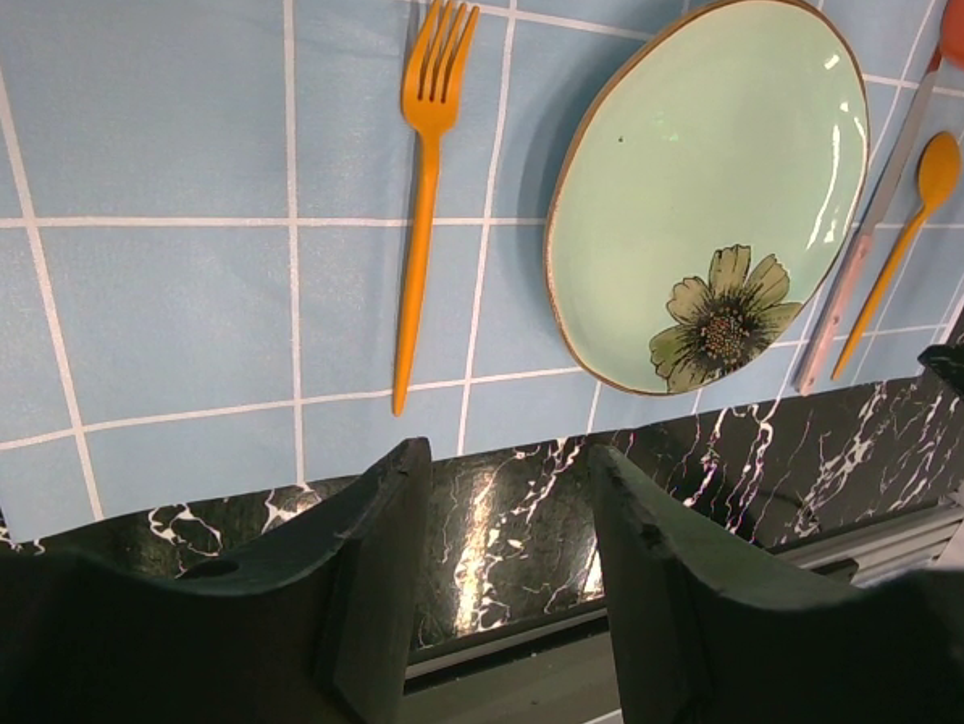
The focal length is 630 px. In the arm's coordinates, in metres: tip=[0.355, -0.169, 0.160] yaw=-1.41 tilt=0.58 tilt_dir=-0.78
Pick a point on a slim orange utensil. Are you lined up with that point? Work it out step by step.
Slim orange utensil: pixel (431, 84)
Where the gripper would land: (348, 260)
Error right in the image ≈ 0.038 m
Error up in the image ≈ 0.066 m
Image right, in the arm's axes = (cos(yaw), sin(yaw)) = (cos(-1.41), sin(-1.41)) = (0.160, -0.987)
Image up, in the arm's axes = (-sin(yaw), cos(yaw)) = (0.987, 0.160)
Move = error right × image right + error up × image up = 0.038 × (0.160, -0.987) + 0.066 × (0.987, 0.160) = (0.071, -0.027) m
Target = tip + move = (0.355, -0.169) + (0.071, -0.027) = (0.426, -0.196) m
Length of the move = √(0.071² + (-0.027)²) = 0.076 m
Lined up (within 0.02 m)? 0.076 ≥ 0.02, so no
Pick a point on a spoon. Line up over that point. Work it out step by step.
Spoon: pixel (942, 157)
Where the gripper would land: (348, 260)
Error right in the image ≈ 0.375 m
Error up in the image ≈ 0.014 m
Image right, in the arm's axes = (cos(yaw), sin(yaw)) = (cos(-1.41), sin(-1.41)) = (0.160, -0.987)
Image up, in the arm's axes = (-sin(yaw), cos(yaw)) = (0.987, 0.160)
Move = error right × image right + error up × image up = 0.375 × (0.160, -0.987) + 0.014 × (0.987, 0.160) = (0.074, -0.368) m
Target = tip + move = (0.355, -0.169) + (0.074, -0.368) = (0.429, -0.537) m
Length of the move = √(0.074² + (-0.368)²) = 0.375 m
Lined up before the move (within 0.02 m)? 0.375 ≥ 0.02, so no
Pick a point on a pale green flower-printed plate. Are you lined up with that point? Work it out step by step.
Pale green flower-printed plate: pixel (712, 178)
Where the gripper would land: (348, 260)
Error right in the image ≈ 0.182 m
Error up in the image ≈ 0.018 m
Image right, in the arm's axes = (cos(yaw), sin(yaw)) = (cos(-1.41), sin(-1.41)) = (0.160, -0.987)
Image up, in the arm's axes = (-sin(yaw), cos(yaw)) = (0.987, 0.160)
Move = error right × image right + error up × image up = 0.182 × (0.160, -0.987) + 0.018 × (0.987, 0.160) = (0.047, -0.177) m
Target = tip + move = (0.355, -0.169) + (0.047, -0.177) = (0.402, -0.346) m
Length of the move = √(0.047² + (-0.177)²) = 0.183 m
Lined up (within 0.02 m)? 0.183 ≥ 0.02, so no
